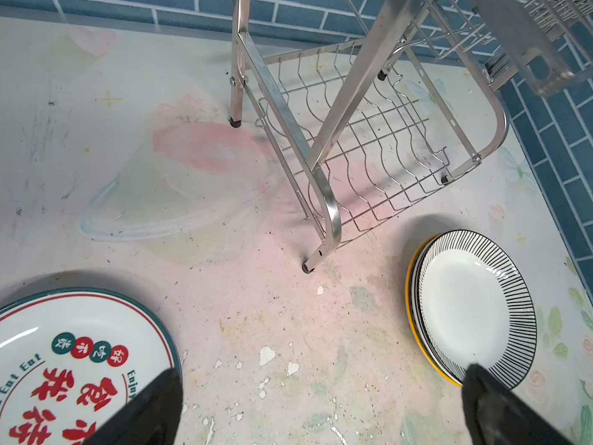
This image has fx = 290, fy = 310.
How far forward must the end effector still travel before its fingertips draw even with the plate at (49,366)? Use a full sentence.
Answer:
The approach-axis offset between the TCP and the plate at (49,366) is 115 mm.
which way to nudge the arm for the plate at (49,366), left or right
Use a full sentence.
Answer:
To center on the plate at (49,366), the arm must translate left.
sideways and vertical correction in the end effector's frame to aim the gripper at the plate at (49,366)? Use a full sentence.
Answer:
The in-plane displacement from the gripper axis to the plate at (49,366) amounts to 258 mm left and 157 mm down.
